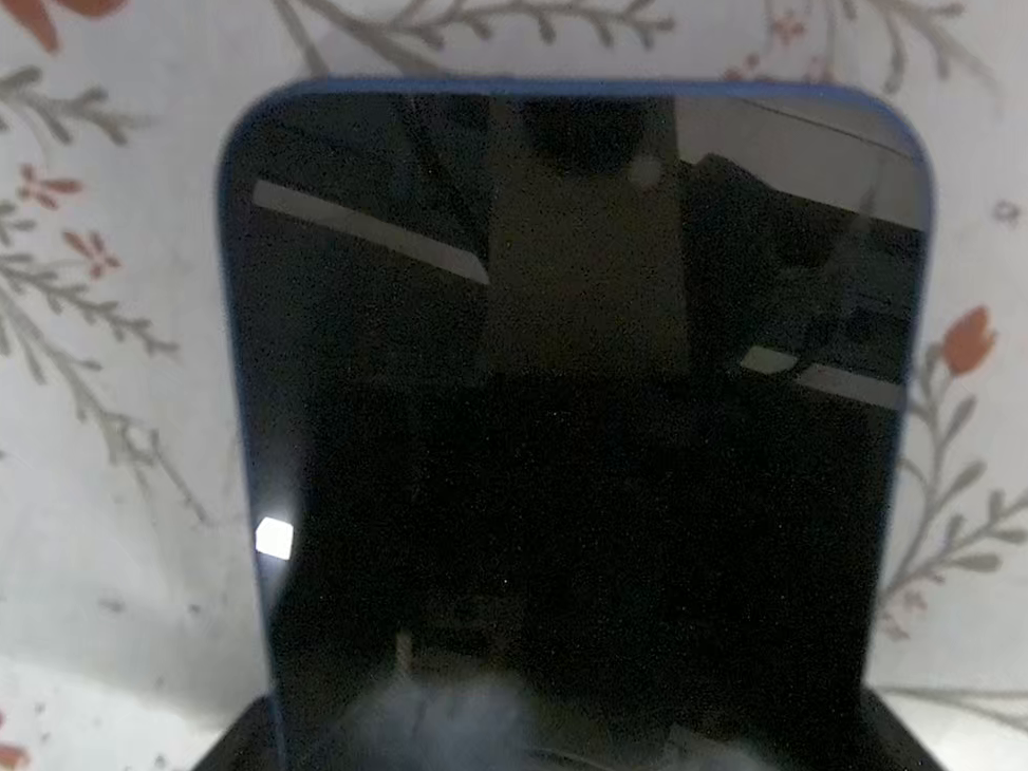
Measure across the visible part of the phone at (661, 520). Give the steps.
Real size ≈ 7.0 cm
Endpoints: (254, 520), (885, 520)
Size in pixels = 885 − 254 = 631 px
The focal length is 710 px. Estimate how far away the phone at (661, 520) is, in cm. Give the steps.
Depth = focal length × real size ÷ size in pixels = 710 × 7.0 ÷ 631 = 7.9 cm
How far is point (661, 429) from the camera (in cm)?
7.5
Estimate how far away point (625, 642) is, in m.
0.081
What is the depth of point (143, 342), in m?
0.082
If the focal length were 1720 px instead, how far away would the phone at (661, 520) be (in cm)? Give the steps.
Depth = focal length × real size ÷ size in pixels = 1720 × 7.0 ÷ 631 = 19.1 cm
